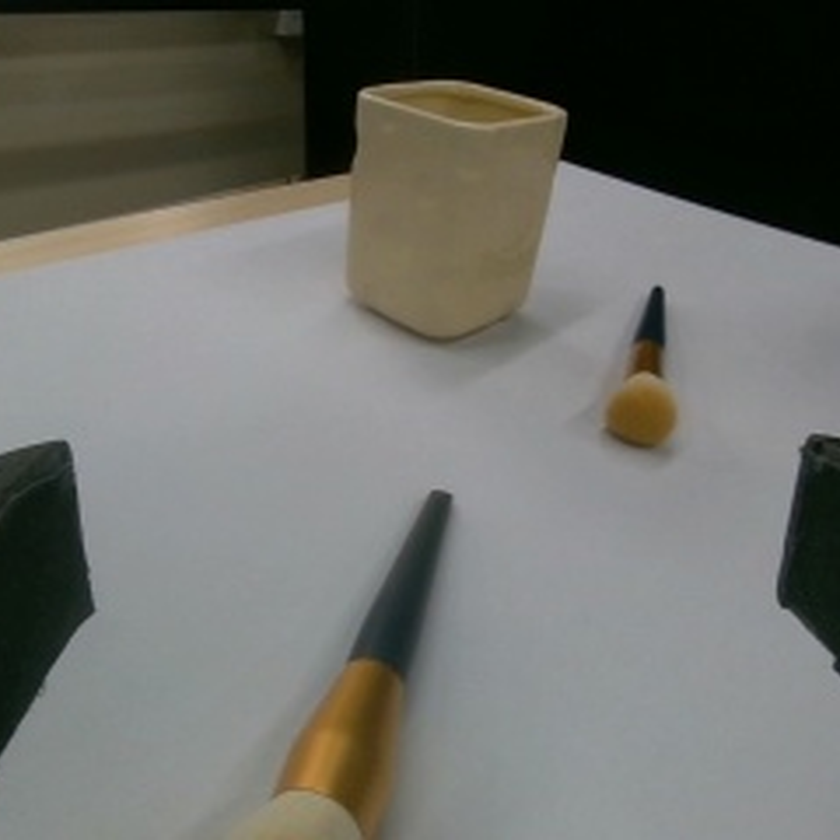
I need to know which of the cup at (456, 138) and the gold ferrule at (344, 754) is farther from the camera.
The cup is more distant.
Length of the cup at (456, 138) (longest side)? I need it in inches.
That's around 5.3in.
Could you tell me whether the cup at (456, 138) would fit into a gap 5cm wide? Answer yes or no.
no
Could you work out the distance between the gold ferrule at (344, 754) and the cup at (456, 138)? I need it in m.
The distance is about 0.256m.
